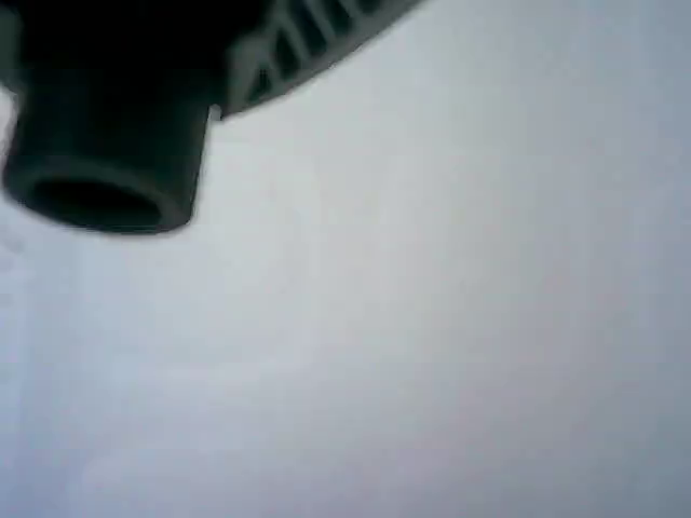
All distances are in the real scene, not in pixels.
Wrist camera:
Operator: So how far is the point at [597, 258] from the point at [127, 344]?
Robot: Looks like 26.2 cm.
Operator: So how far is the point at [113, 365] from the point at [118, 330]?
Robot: Looks like 2.0 cm.
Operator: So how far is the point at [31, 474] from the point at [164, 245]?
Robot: Looks like 15.5 cm.
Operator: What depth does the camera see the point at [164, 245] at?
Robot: Close to 27.1 cm.
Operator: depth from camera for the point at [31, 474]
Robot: Somewhere near 28.2 cm.
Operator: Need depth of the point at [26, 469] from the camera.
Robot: Approximately 28.2 cm.
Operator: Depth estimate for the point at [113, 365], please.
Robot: Approximately 27.7 cm.
